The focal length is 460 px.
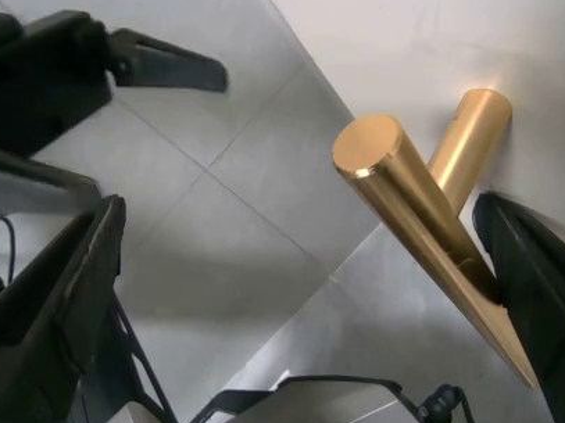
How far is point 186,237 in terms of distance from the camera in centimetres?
72.0

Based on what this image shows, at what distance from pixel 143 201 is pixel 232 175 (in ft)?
0.44

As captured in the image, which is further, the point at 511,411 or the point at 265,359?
the point at 265,359

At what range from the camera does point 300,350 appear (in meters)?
0.92

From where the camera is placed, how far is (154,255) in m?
0.71

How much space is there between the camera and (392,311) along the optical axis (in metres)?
0.83

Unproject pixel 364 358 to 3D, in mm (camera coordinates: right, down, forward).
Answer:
(149, 270, 832)

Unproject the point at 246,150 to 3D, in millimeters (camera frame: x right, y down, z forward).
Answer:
(-53, -89, 664)

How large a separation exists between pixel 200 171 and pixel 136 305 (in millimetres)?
268

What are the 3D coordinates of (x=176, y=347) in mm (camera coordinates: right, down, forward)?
(-202, 259, 852)

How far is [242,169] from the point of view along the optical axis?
0.68 meters

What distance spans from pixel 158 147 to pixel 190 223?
0.472ft

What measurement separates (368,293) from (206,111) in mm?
474

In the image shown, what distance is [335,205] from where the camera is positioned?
2.721 feet

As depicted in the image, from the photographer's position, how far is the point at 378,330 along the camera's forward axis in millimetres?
837

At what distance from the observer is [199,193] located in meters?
0.68

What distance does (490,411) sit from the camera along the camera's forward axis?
0.68 m

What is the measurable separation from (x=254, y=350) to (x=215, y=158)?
48.5 cm

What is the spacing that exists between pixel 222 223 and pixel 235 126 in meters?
0.17
